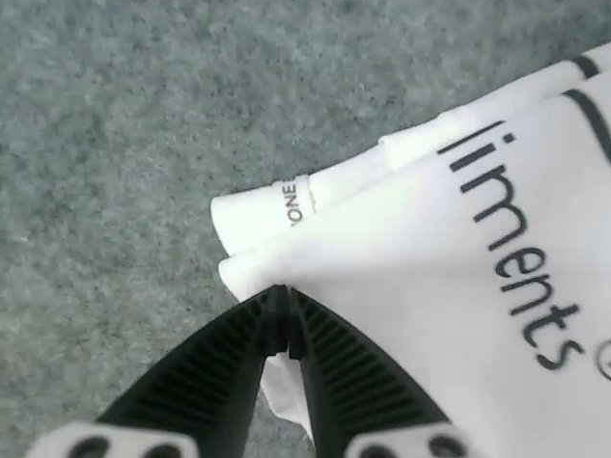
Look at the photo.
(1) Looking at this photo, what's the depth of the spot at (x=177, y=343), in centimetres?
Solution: Estimated at 14.0 centimetres.
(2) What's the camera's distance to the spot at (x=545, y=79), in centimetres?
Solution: Approximately 11.5 centimetres.
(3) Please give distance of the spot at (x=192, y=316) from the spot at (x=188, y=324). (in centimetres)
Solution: It's about 0.3 centimetres.
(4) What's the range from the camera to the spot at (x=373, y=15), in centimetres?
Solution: It's about 12.3 centimetres away.
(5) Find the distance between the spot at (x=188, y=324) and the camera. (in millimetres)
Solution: It's about 139 millimetres away.
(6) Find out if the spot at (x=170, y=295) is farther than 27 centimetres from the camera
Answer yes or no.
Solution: No.
